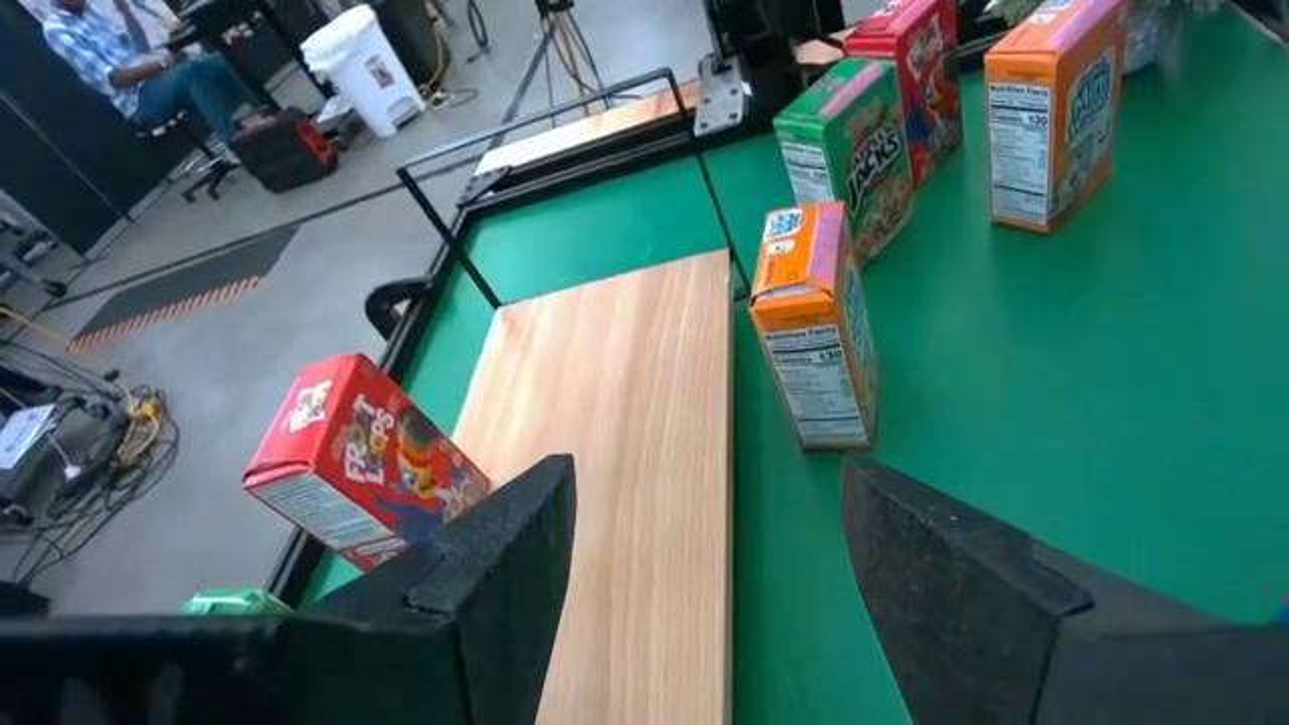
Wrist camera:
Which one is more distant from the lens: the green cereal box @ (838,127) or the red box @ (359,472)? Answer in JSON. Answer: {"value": "green cereal box"}
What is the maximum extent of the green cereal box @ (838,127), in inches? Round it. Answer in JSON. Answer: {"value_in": 5}
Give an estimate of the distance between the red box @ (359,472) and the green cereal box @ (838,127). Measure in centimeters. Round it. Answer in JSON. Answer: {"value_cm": 33}
